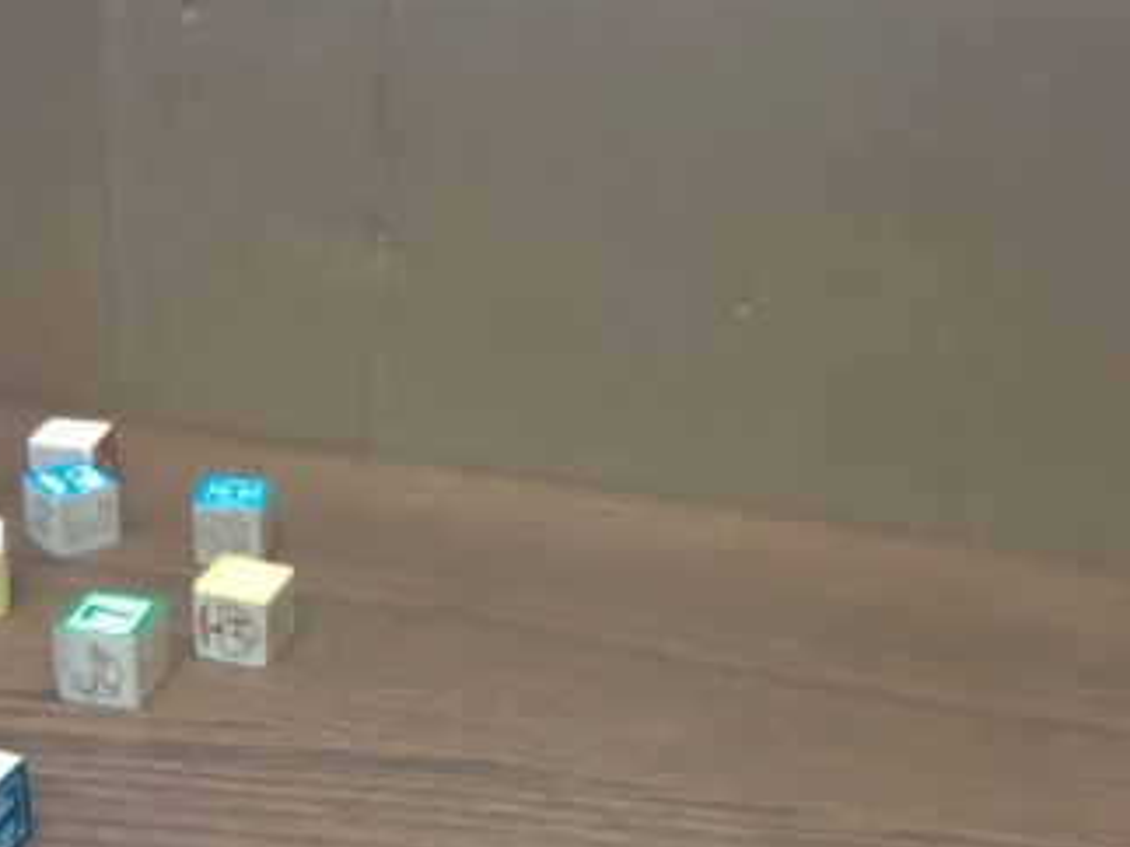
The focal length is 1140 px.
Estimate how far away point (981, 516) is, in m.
0.632
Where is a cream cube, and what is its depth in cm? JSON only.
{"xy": [239, 603], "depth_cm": 43.5}
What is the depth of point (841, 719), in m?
0.463
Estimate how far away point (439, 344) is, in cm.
62.0
